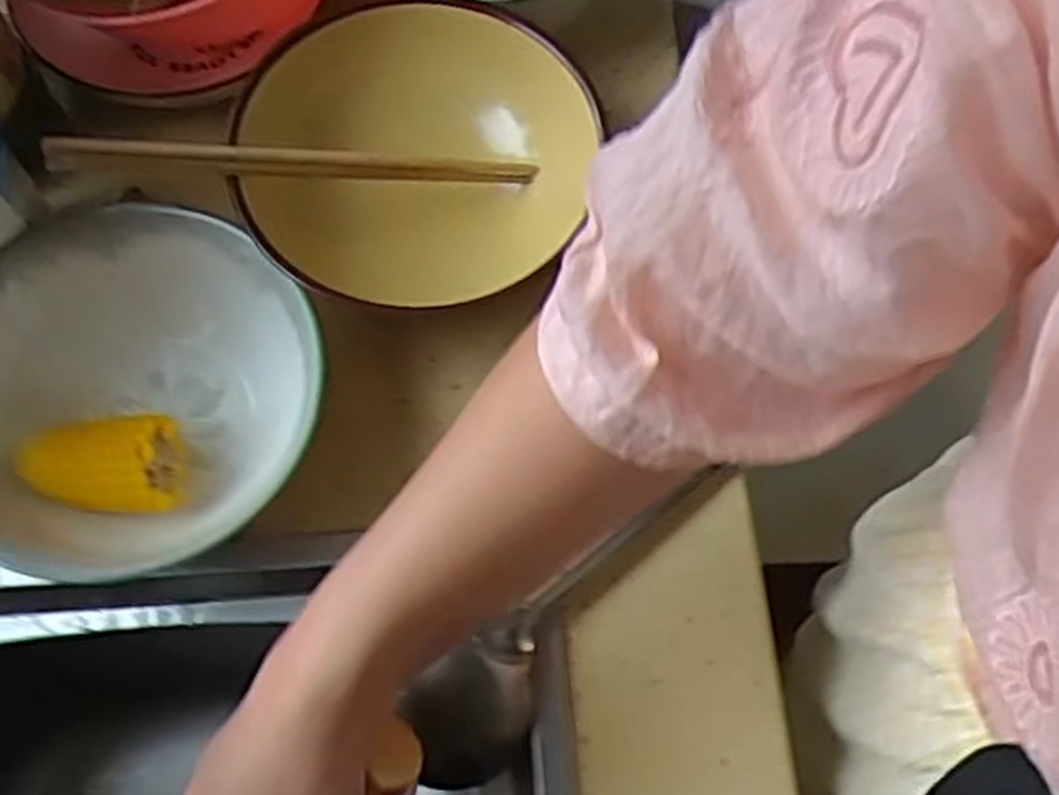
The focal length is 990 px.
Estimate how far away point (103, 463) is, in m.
0.430
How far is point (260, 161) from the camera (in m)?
0.461
